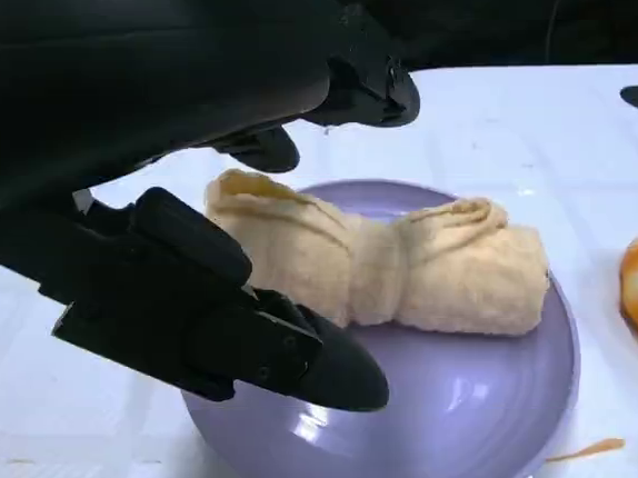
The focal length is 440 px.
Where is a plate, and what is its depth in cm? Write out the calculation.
Position in the image: (474, 412)
Edge pixels: (220, 454), (578, 369)
Span in the image = √((578 − 220)² + (454 − 369)²) = 368 px
Actual span ≈ 15.5 cm
Depth = focal length × actual span / span in the image = 440 × 15.5 / 368 = 18.5 cm
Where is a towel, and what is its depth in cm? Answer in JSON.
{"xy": [387, 266], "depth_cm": 20.8}
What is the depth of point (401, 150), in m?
0.364
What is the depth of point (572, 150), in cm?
35.0
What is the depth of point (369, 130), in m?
0.390
